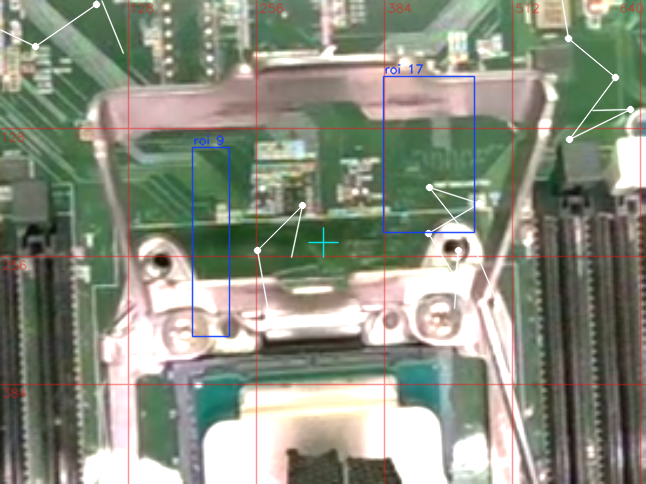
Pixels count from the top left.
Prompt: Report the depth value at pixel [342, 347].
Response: It's about 0.175 meters away.

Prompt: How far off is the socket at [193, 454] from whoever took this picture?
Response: Somewhere near 0.173 meters.

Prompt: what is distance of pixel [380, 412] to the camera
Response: It's 0.172 meters away.

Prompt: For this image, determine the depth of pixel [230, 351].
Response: Depth: 0.174 meters.

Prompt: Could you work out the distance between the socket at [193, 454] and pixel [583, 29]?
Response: ~0.110 meters

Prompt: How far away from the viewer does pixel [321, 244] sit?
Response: Maybe 0.178 meters.

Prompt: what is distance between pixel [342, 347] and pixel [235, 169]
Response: roughly 0.039 meters

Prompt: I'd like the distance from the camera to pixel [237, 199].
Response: Somewhere near 0.176 meters.

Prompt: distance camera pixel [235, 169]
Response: Somewhere near 0.176 meters.

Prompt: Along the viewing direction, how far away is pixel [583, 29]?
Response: Close to 0.179 meters.

